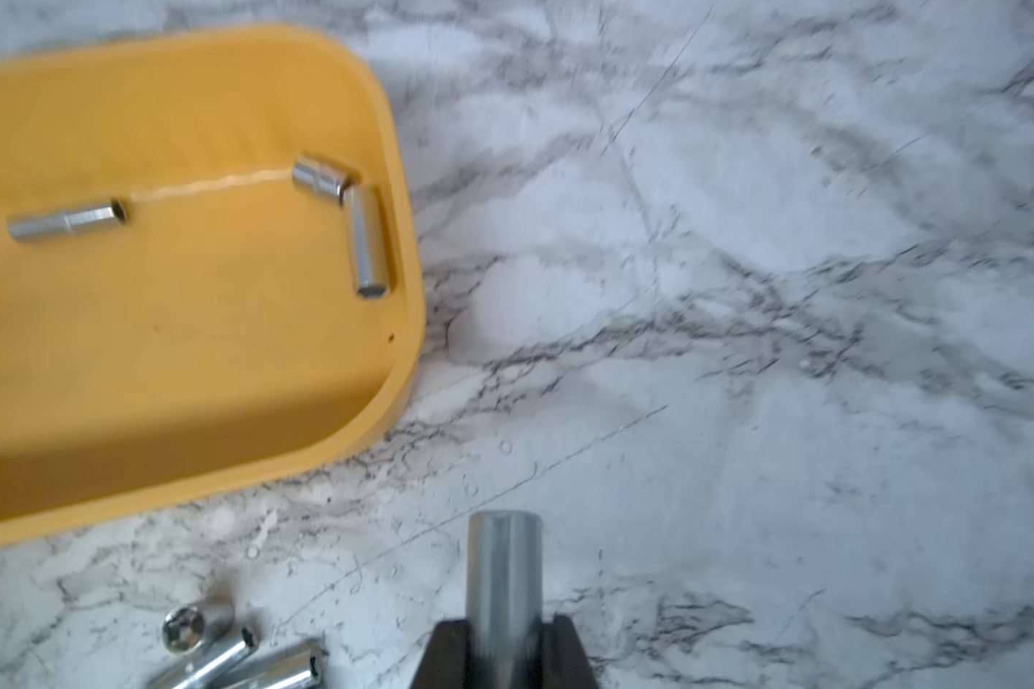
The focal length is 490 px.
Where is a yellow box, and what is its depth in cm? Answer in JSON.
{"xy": [66, 382], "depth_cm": 21.6}
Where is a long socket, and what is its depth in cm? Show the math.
Position in the image: (506, 534)
Edges: (467, 666), (537, 667)
Span in the image = √((537 − 467)² + (667 − 666)²) = 70 px
Actual span ≈ 1.1 cm
Distance = focal length × actual span ÷ span in the image = 490 × 1.1 ÷ 70 = 7.7 cm
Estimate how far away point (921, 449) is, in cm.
22.8
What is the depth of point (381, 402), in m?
0.153
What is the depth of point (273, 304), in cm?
22.8
